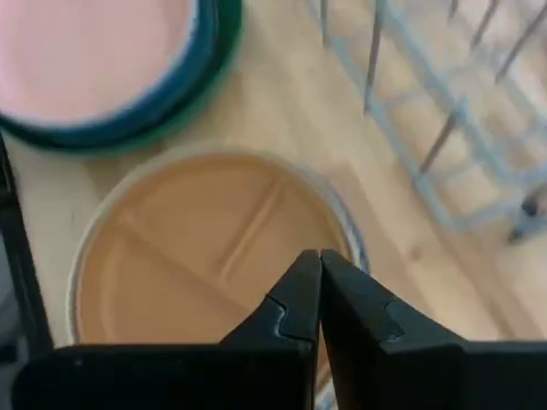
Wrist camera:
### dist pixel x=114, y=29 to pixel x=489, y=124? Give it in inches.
13.5

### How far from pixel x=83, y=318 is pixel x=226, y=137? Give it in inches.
6.9

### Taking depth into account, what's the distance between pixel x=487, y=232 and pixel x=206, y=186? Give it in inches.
8.4

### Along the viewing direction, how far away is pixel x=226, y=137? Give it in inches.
12.9

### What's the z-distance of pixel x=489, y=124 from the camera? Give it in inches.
11.6

